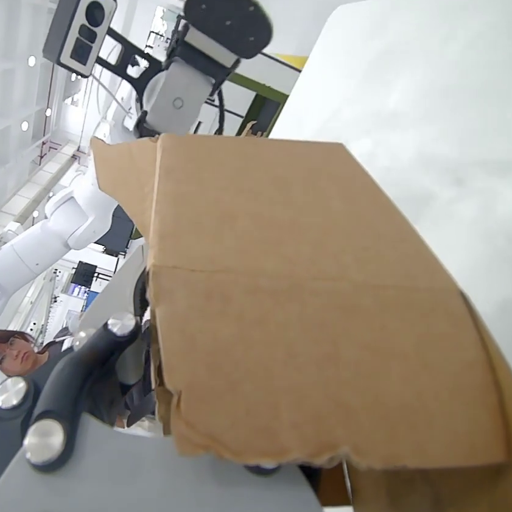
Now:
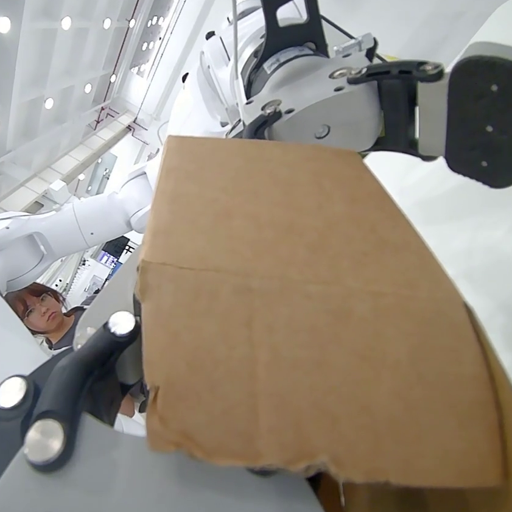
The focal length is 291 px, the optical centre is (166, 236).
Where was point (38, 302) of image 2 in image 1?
[7, 347]
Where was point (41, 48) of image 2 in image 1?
out of view
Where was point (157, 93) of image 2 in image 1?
[95, 119]
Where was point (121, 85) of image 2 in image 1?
[58, 117]
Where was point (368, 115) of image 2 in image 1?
hidden
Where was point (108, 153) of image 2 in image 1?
[58, 185]
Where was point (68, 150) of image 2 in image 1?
[16, 190]
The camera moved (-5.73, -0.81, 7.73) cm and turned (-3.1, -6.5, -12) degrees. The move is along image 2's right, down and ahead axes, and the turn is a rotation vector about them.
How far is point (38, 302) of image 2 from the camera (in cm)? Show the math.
Same point in image 1: (7, 347)
Lens distortion: small
Corrected for the turn = (7, 347) rotated by (3.1, 6.5, 12) degrees = (33, 294)
Disparity in y = 294 − 302 = -8 px, too small to triangulate
Depth ≈ 100.1 cm
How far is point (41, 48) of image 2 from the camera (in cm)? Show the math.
Same point in image 1: out of view, so can't triangulate
Depth ≈ 494.2 cm
